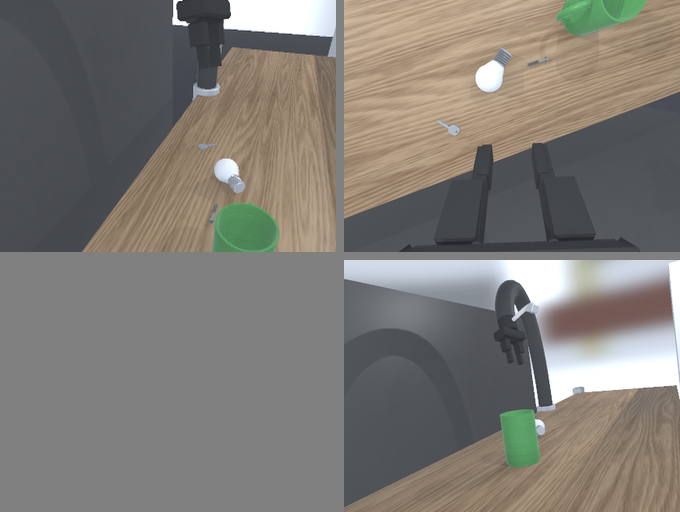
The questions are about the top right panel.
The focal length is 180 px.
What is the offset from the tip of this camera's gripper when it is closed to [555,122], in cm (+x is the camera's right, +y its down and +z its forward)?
(9.8, -3.2, 26.1)

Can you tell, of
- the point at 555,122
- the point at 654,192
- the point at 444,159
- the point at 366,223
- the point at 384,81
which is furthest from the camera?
the point at 366,223

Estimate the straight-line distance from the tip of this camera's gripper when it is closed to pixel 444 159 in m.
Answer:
0.276

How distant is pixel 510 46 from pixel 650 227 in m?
0.592

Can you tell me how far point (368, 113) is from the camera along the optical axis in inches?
13.31

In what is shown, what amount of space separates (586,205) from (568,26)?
55.4cm

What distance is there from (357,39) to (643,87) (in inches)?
23.21

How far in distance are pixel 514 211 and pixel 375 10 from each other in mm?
684

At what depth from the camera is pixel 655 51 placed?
42.4cm

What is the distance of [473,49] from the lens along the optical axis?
345 millimetres

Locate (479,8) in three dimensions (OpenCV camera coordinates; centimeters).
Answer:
(-5.8, -20.9, 32.8)

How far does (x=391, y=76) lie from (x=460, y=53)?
12.8 cm

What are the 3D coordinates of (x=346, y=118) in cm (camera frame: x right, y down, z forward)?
(-29.8, -1.4, 33.3)

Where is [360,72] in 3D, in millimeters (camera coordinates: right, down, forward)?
(-261, -92, 318)

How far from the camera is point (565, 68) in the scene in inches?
15.39

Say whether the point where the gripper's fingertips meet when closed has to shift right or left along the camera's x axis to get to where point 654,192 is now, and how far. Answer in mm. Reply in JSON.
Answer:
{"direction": "right", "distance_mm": 459}

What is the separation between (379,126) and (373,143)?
37mm

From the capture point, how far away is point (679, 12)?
40.9 centimetres

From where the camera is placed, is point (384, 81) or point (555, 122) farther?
point (555, 122)

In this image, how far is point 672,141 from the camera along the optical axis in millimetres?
801

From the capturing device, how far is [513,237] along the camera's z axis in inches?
23.47

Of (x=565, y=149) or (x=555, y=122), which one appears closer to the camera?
(x=555, y=122)

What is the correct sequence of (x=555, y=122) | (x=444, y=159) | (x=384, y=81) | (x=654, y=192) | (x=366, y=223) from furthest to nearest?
1. (x=366, y=223)
2. (x=654, y=192)
3. (x=555, y=122)
4. (x=444, y=159)
5. (x=384, y=81)

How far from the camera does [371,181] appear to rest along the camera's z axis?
0.373 m

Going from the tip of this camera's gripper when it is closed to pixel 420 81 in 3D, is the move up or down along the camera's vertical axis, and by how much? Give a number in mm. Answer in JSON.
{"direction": "up", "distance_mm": 105}

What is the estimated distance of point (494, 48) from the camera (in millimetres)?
352
